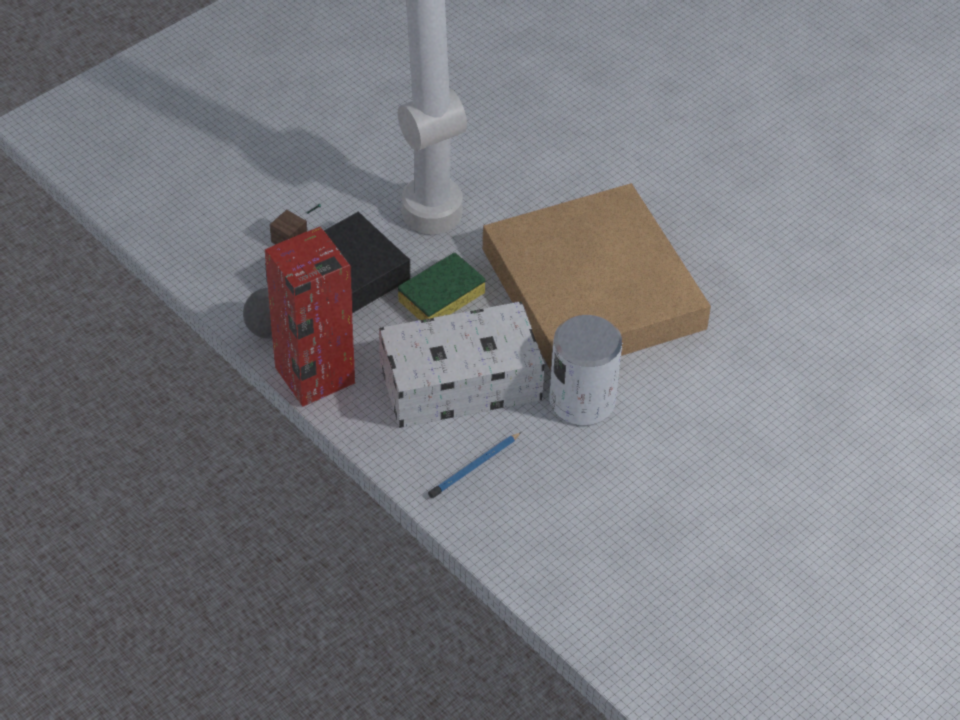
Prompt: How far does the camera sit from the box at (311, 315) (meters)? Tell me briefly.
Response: Around 2.15 meters.

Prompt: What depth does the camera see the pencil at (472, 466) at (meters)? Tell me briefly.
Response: Depth: 2.19 meters.

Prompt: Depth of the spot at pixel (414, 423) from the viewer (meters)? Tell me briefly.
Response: That's 2.24 meters.

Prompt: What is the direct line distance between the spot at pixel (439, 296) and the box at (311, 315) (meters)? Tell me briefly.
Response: Roughly 0.23 meters in a straight line.

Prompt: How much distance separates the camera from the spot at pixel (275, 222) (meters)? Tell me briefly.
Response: About 2.39 meters from the camera.

